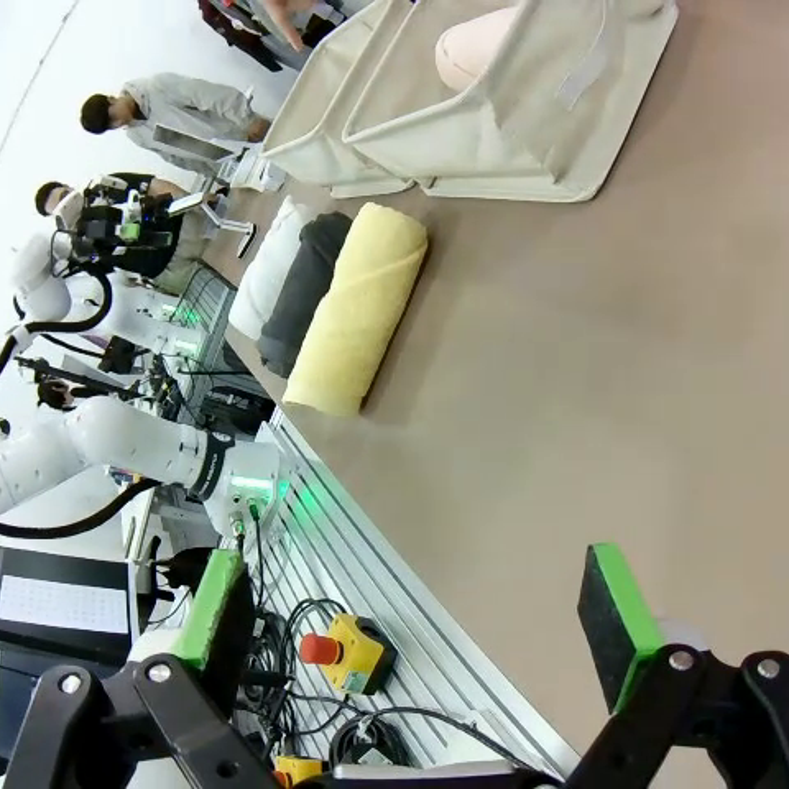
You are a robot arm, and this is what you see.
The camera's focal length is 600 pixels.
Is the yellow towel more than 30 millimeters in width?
Yes

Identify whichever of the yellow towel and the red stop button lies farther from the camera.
The red stop button

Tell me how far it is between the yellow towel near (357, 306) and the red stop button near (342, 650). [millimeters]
400 millimeters

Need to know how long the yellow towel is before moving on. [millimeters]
209 millimeters

